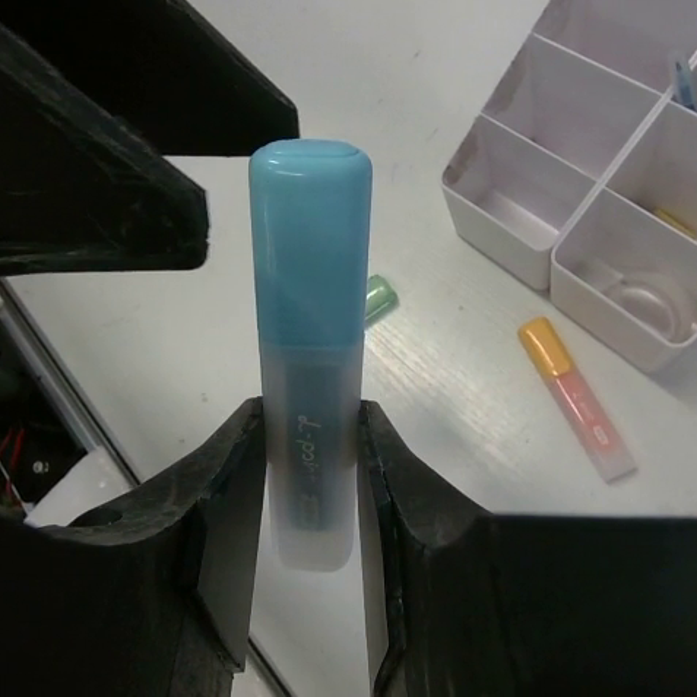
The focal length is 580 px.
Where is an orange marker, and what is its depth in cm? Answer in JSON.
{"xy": [602, 442], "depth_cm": 36.8}
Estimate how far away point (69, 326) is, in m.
0.551
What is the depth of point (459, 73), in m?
0.497
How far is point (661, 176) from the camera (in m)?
0.368
